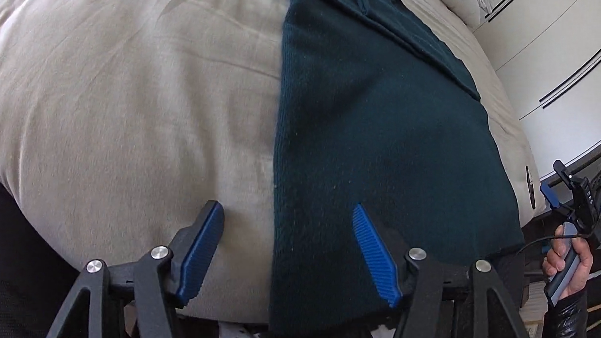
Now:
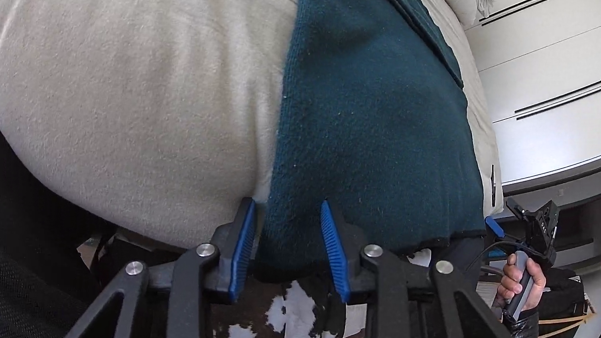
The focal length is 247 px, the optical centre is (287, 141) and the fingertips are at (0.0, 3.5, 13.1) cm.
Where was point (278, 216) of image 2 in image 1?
[282, 295]
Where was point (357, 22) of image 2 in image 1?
[350, 75]
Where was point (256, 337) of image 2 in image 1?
out of view
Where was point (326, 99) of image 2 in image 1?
[320, 176]
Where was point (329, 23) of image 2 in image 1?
[316, 91]
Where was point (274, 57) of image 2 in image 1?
[261, 146]
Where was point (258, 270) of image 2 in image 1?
[269, 337]
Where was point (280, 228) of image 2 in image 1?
[286, 304]
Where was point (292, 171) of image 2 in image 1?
[290, 254]
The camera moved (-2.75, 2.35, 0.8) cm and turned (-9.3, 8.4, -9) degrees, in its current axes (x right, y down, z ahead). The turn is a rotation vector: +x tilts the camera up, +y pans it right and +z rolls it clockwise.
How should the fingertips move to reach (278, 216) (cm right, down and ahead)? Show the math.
Match in image 1: (282, 295)
Lens distortion: too large to triangulate
Estimated depth ≈ 11.5 cm
Right of the camera = (x − centre x) × depth ÷ focal length = (278 − 287) × 11.5 ÷ 247 = -0.4 cm
Down from the camera = (y − centre y) × depth ÷ focal length = (216 − 141) × 11.5 ÷ 247 = 3.5 cm
Offset = (right, down, depth) − fingertips = (-0.4, 3.5, 11.5) − (0.0, 3.5, 13.1) = (-0.4, 0.0, -1.6) cm
Would closing now pinch that exact spot? yes
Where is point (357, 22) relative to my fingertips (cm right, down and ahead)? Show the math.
Match in image 1: (350, 75)
Lens distortion: too large to triangulate
Estimated depth ≈ 20.1 cm
Right of the camera ≈ 6.5 cm
Down from the camera ≈ -10.9 cm
Offset = (right, down, depth) − fingertips = (6.5, -10.9, 20.1) − (0.0, 3.5, 13.1) = (6.5, -14.4, 7.0) cm
Would closing now pinch that exact spot? no
